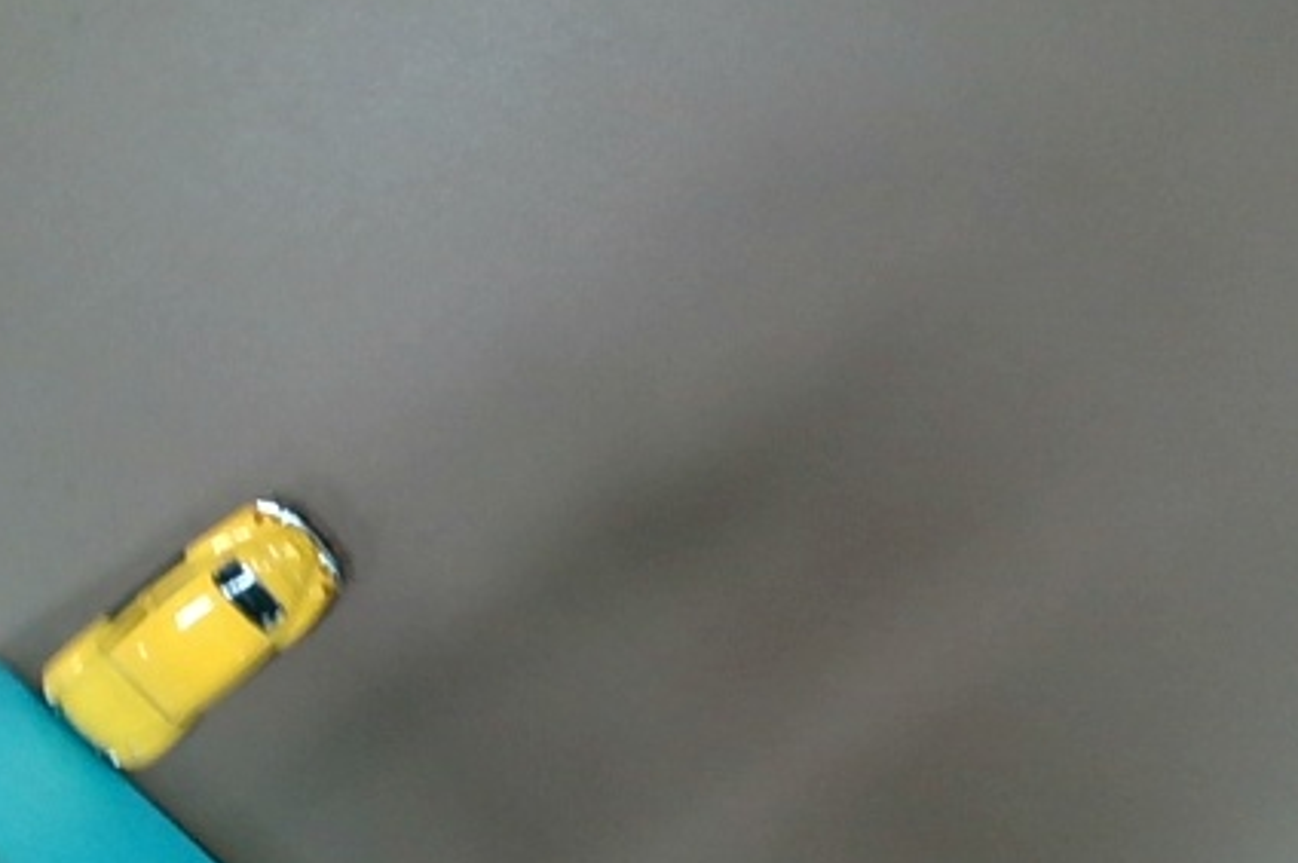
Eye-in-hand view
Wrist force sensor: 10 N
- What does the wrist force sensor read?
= 10 N
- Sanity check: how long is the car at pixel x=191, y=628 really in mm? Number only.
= 108
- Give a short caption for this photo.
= Yellow toy car on a gray surface
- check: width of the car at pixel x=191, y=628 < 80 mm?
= Yes
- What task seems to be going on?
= The robot seems to be pushing or approaching a small toy on a flat surface.
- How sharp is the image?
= Somewhat blurry and soft
